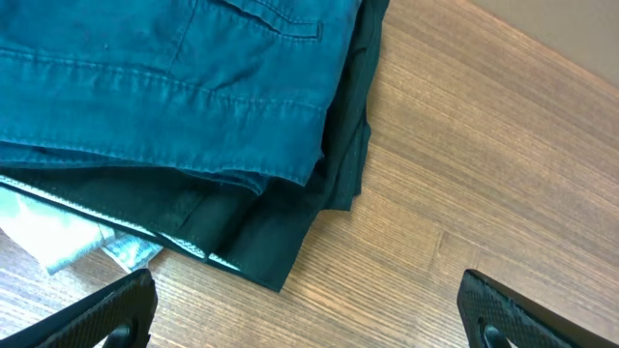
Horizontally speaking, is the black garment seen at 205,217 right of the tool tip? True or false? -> false
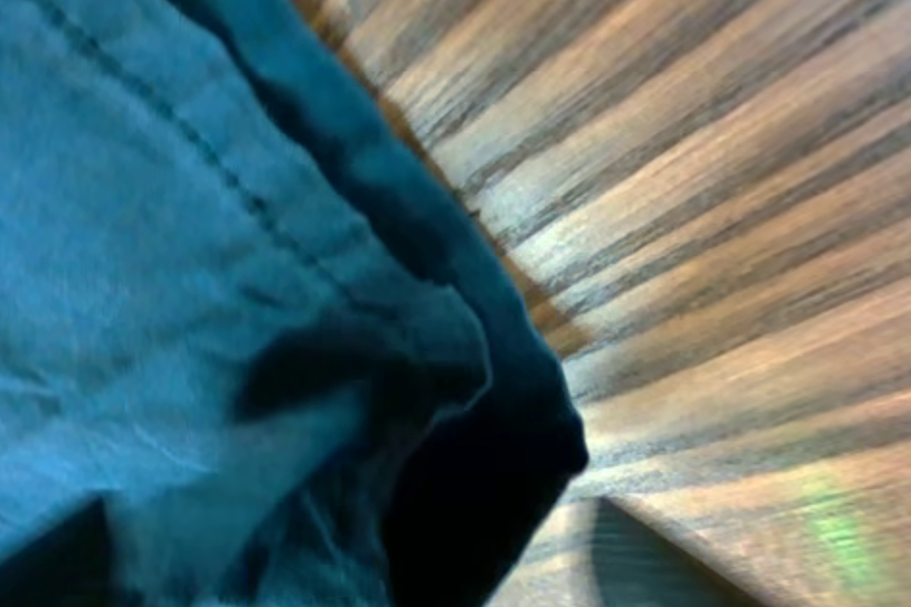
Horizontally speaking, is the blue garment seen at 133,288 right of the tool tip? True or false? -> false
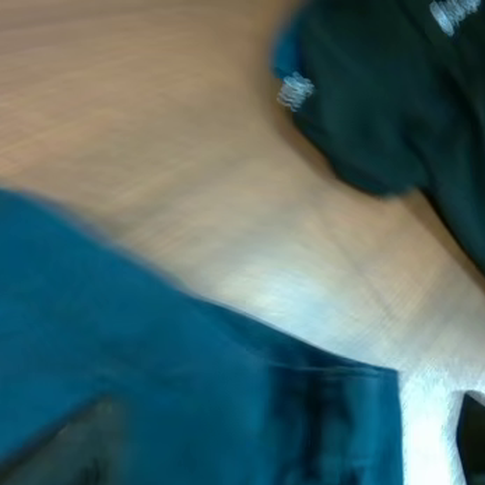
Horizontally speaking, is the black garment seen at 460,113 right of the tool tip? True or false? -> true
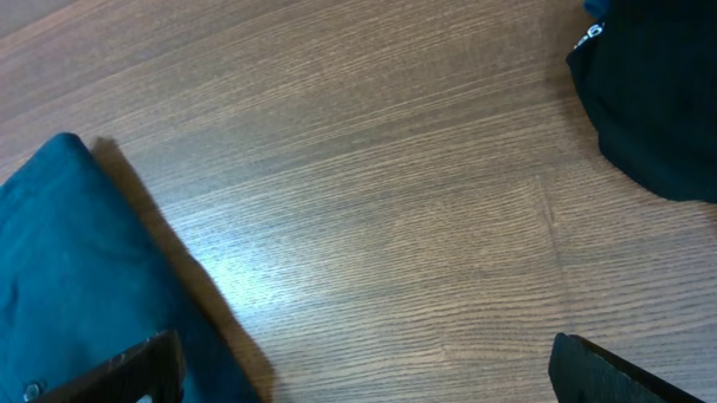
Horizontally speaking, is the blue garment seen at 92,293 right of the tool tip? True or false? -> false
